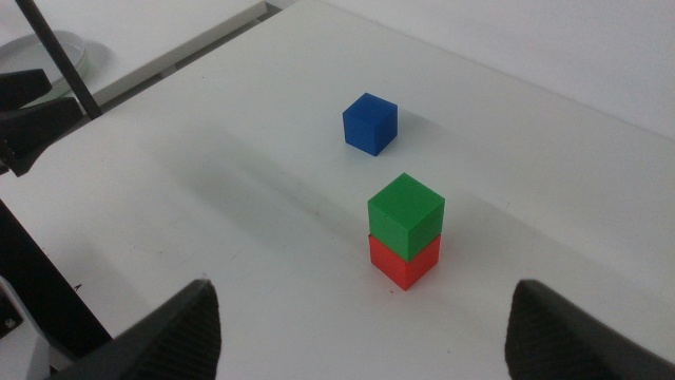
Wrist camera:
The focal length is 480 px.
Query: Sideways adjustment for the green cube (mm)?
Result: 54 mm to the right.
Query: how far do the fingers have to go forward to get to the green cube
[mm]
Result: 294 mm.
